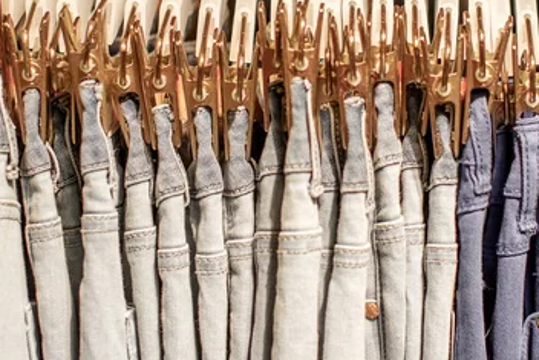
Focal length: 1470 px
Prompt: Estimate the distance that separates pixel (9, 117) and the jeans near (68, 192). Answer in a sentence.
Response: From pixel (9, 117) to the jeans near (68, 192) it is 0.061 m.

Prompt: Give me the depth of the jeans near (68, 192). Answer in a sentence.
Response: Relative to the camera, the jeans near (68, 192) sits at a depth of 0.903 m.

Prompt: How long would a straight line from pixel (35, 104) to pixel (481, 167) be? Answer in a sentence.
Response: A straight line from pixel (35, 104) to pixel (481, 167) would be 0.268 m long.

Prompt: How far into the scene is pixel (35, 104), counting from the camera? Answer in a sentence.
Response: The range from the camera to pixel (35, 104) is 0.877 m.

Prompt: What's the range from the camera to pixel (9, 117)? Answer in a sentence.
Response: Pixel (9, 117) has a depth from the camera of 0.880 m.

